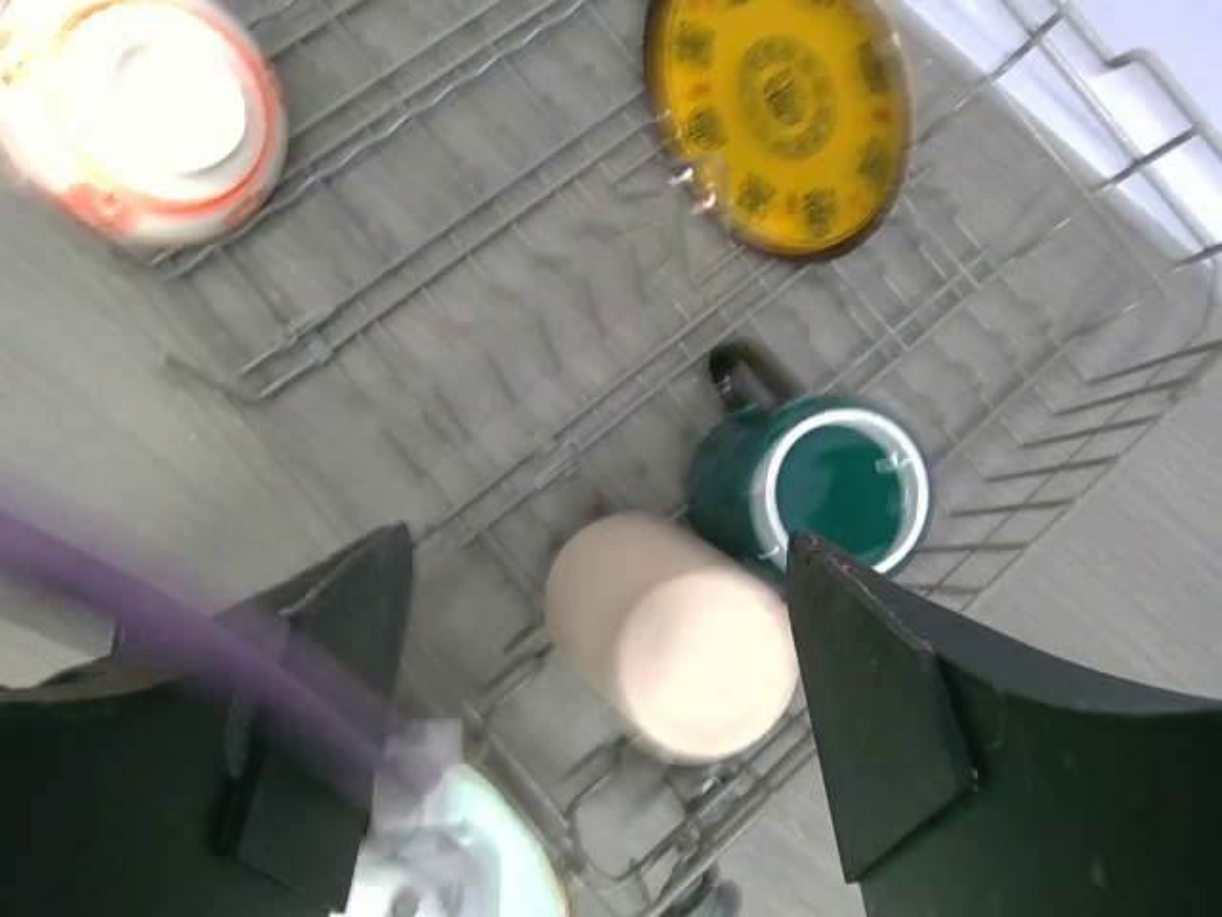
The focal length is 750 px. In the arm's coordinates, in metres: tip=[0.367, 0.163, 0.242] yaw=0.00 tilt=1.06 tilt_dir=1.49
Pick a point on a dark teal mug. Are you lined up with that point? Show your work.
Dark teal mug: pixel (821, 488)
Going straight down, the gripper lands at: (536, 575)
Error right in the image ≈ 0.106 m
Error up in the image ≈ 0.033 m
Image right, in the arm's axes = (cos(yaw), sin(yaw)) = (cos(0.00), sin(0.00)) = (1.000, 0.000)
Image up, in the arm's axes = (-sin(yaw), cos(yaw)) = (0.000, 1.000)
Move = error right × image right + error up × image up = 0.106 × (1.000, 0.000) + 0.033 × (0.000, 1.000) = (0.106, 0.033) m
New position = tip + move = (0.367, 0.163) + (0.106, 0.033) = (0.473, 0.196) m
Distance to move = √(0.106² + 0.033²) = 0.111 m
Lined up (within 0.02 m)? 0.111 ≥ 0.02, so no
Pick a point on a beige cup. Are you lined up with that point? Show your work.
Beige cup: pixel (678, 640)
Going straight down, the gripper lands at: (536, 575)
Error right in the image ≈ 0.037 m
Error up in the image ≈ -0.023 m
Image right, in the arm's axes = (cos(yaw), sin(yaw)) = (cos(0.00), sin(0.00)) = (1.000, 0.000)
Image up, in the arm's axes = (-sin(yaw), cos(yaw)) = (0.000, 1.000)
Move = error right × image right + error up × image up = 0.037 × (1.000, 0.000) + (-0.023) × (0.000, 1.000) = (0.037, -0.023) m
New position = tip + move = (0.367, 0.163) + (0.037, -0.023) = (0.404, 0.140) m
Distance to move = √(0.037² + (-0.023)²) = 0.044 m
Lined up (within 0.02 m)? 0.044 ≥ 0.02, so no
